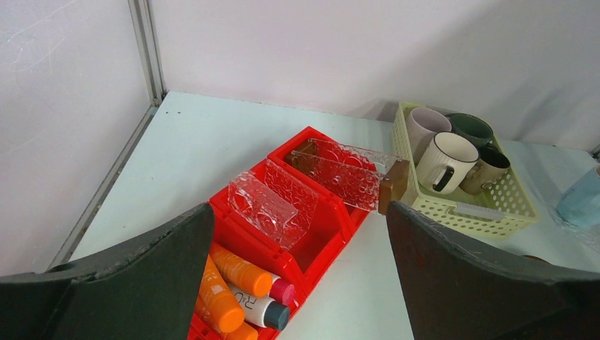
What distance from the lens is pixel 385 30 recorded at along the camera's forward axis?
62.4 cm

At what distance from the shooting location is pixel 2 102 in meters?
0.336

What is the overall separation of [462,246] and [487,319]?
0.076 feet

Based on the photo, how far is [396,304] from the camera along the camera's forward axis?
0.440 meters

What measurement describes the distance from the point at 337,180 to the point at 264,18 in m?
0.368

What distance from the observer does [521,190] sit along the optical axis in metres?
0.535

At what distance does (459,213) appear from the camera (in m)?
0.495

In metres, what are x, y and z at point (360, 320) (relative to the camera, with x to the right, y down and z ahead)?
(0.080, 0.206, 0.416)

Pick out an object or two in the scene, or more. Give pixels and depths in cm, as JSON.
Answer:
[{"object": "cream mug", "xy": [446, 159], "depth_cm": 54.4}, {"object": "small brown mug", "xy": [485, 168], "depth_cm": 56.5}, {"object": "mauve-grey mug", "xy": [424, 127], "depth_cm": 66.3}, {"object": "dark green mug", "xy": [470, 129], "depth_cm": 65.3}, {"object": "white tube", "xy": [258, 309], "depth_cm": 33.5}, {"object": "pale yellow basket", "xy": [488, 212], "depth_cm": 48.5}]

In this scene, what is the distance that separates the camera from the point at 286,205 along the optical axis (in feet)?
1.306

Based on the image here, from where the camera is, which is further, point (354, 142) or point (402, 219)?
point (354, 142)

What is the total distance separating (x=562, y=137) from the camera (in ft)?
2.663

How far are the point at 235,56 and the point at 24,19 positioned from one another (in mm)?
366

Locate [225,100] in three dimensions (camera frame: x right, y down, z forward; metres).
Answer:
(-0.182, -0.164, 0.719)

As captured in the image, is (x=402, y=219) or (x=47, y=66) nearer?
(x=402, y=219)

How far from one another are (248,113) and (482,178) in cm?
50.4

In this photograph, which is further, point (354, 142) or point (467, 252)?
point (354, 142)

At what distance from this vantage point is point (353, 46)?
64.7 cm
